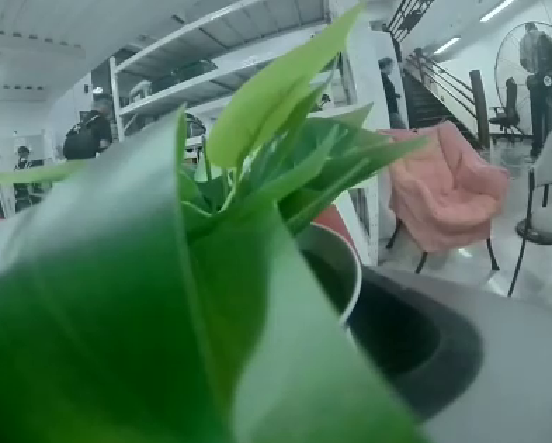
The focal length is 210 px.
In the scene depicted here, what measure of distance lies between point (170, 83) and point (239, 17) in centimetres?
76.3

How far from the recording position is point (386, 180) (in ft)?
5.08

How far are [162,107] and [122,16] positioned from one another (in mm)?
1507

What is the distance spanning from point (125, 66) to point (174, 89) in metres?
0.72

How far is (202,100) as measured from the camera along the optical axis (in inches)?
67.81

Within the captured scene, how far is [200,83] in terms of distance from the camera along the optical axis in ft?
3.91

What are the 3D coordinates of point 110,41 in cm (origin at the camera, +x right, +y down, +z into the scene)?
(-222.1, -238.2, 162.3)

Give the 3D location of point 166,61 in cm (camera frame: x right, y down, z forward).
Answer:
(-97.9, -145.4, 140.0)

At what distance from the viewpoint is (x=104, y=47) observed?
1679mm

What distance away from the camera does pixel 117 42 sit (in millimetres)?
1702

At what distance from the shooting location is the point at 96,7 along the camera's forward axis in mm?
990

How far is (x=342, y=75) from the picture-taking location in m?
1.43

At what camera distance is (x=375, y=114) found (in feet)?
4.58

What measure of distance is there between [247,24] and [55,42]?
281.1 centimetres

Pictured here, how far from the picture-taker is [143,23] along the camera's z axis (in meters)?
1.53

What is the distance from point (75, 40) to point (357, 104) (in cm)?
355.9

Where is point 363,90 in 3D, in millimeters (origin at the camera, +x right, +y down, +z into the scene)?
(681, -903, 1341)

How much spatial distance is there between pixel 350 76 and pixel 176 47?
1438mm

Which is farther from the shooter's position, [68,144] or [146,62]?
[146,62]
